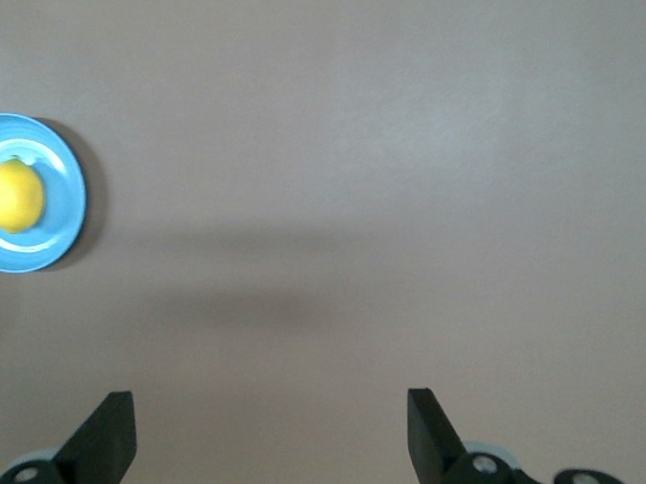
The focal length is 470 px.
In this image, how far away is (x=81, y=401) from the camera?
0.614 metres

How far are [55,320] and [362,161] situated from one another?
17.65 inches

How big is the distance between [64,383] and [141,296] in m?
0.170

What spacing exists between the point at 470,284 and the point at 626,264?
0.173 metres

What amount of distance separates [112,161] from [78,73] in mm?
114

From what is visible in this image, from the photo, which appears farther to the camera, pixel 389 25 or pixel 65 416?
pixel 65 416

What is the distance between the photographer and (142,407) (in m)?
0.609

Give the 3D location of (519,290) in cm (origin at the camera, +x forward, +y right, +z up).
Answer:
(55.0, 22.8, -5.6)

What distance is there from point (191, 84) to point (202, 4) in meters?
0.093

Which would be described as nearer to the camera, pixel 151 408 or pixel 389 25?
pixel 389 25

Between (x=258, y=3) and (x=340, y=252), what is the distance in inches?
12.03

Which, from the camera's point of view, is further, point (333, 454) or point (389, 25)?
point (333, 454)

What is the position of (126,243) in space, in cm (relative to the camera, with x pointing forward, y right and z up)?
(57.6, -24.8, -0.1)

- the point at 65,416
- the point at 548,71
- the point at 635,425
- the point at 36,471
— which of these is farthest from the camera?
the point at 65,416

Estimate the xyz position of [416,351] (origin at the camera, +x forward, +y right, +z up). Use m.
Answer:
(0.570, 0.112, -0.132)

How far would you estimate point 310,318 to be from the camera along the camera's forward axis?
0.574 metres

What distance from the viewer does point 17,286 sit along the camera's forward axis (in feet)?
1.958

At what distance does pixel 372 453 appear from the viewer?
595mm

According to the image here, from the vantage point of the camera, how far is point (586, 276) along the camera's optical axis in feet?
1.781

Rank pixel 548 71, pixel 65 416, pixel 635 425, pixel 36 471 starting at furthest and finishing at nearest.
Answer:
pixel 65 416, pixel 635 425, pixel 548 71, pixel 36 471

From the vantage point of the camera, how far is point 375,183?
543 millimetres

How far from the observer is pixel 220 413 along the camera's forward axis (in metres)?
0.602

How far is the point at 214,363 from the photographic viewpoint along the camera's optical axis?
0.592m
